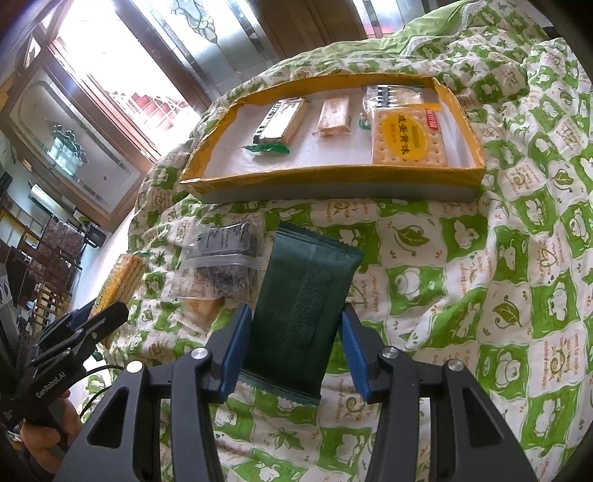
Q: Does the spot at x=432, y=345 or the spot at x=300, y=88 sit farther from the camera?
A: The spot at x=300, y=88
Q: What distance is the spot at x=290, y=392 from the camera at?
A: 10.4 centimetres
Q: The spot at x=432, y=345 and the spot at x=280, y=212: distance?
A: 15.6 centimetres
Q: Would you say the spot at x=310, y=322 or the spot at x=280, y=212 is farther from the camera?
A: The spot at x=280, y=212
Q: Which of the two, the spot at x=128, y=188 or the spot at x=389, y=254, is further from the camera?
A: The spot at x=128, y=188
Q: Determine the distance from the spot at x=128, y=188 to the spot at x=310, y=322.
A: 219.0 centimetres
